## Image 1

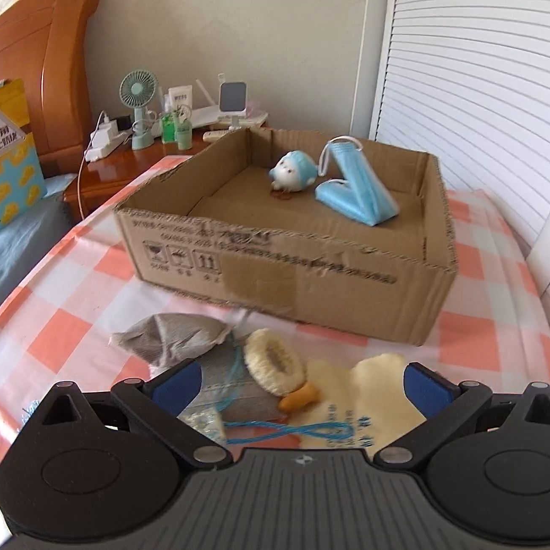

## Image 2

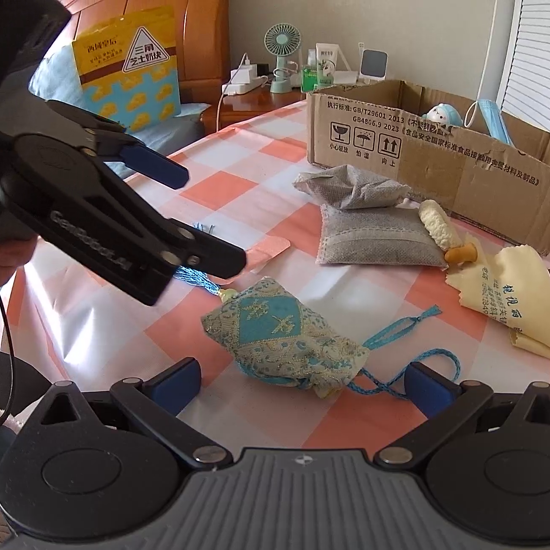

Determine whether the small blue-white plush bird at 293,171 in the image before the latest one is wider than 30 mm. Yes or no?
yes
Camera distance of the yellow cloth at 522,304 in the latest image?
I'd say 169 mm.
